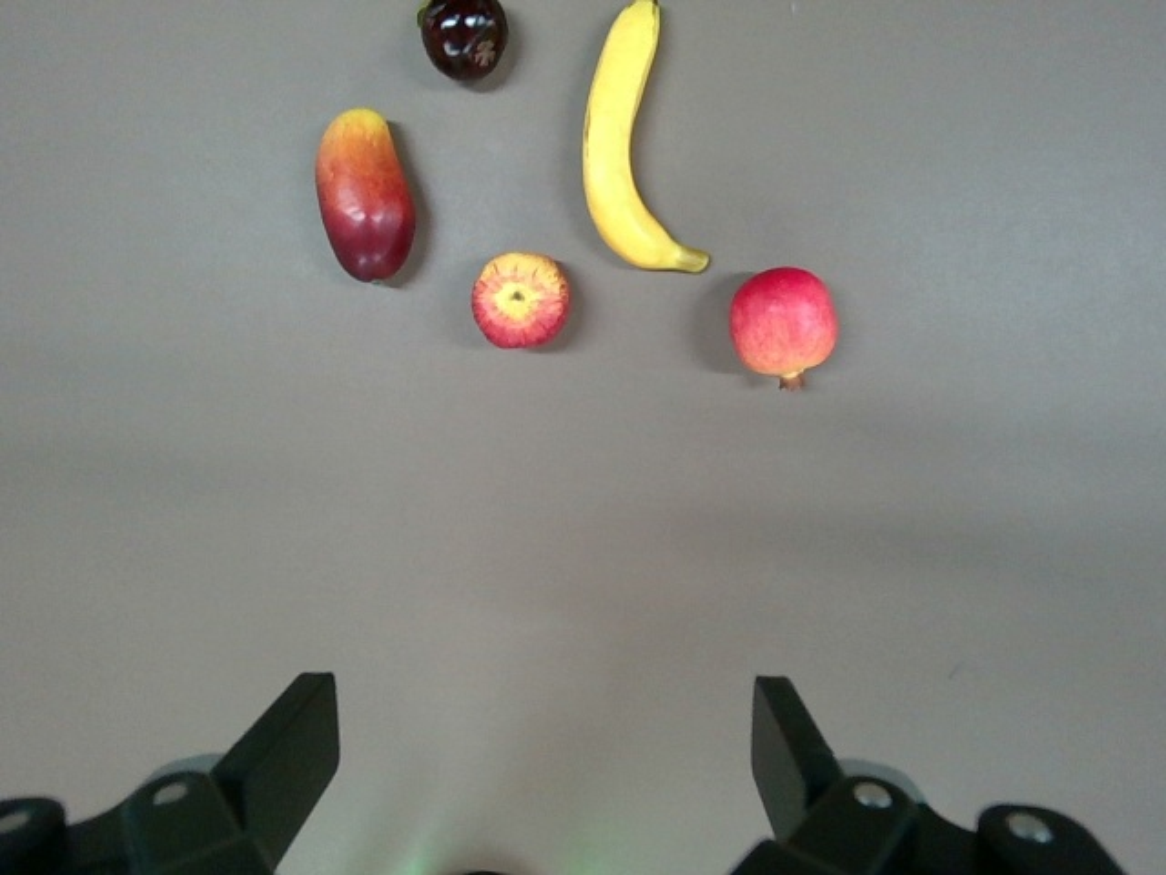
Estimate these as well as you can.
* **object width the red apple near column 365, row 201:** 0.07 meters
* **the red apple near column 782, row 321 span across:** 0.08 meters
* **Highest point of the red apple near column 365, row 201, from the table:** 0.05 meters
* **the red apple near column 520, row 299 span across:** 0.07 meters
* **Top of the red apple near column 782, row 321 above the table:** 0.07 meters
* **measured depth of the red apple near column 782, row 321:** 0.48 meters
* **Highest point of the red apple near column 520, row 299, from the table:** 0.06 meters
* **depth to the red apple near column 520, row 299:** 0.50 meters
